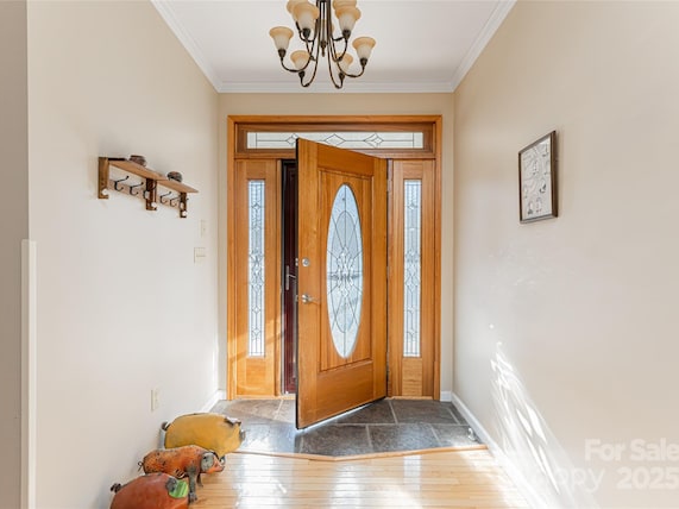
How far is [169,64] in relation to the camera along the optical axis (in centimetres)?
233

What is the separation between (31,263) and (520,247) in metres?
2.06

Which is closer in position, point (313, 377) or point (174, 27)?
point (174, 27)

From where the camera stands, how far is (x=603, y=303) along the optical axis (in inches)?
55.6

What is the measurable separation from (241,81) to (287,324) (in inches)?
79.4

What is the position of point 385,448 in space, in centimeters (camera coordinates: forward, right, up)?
(248, 28, -119)

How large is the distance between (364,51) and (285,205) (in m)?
1.64

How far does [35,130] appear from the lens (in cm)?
126

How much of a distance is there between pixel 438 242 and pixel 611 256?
1951 millimetres

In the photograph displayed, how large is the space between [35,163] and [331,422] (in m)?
2.37

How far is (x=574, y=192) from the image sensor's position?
158cm

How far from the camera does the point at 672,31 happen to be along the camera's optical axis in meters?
1.13

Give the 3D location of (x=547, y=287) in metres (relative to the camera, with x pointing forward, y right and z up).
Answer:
(1.78, 0.90, -0.14)

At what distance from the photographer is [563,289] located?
1656 millimetres

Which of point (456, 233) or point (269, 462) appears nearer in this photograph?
point (269, 462)

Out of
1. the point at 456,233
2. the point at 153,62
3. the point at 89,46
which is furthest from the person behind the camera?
the point at 456,233

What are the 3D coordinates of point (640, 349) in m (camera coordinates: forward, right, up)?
(1.25, 0.91, -0.29)

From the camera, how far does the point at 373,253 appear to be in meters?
3.23

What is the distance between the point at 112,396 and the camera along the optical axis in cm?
171

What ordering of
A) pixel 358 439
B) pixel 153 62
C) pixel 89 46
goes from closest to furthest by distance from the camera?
pixel 89 46 → pixel 153 62 → pixel 358 439

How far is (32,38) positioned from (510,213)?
2156 mm

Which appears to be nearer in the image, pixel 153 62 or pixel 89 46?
pixel 89 46

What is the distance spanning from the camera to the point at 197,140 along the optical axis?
2.80 meters
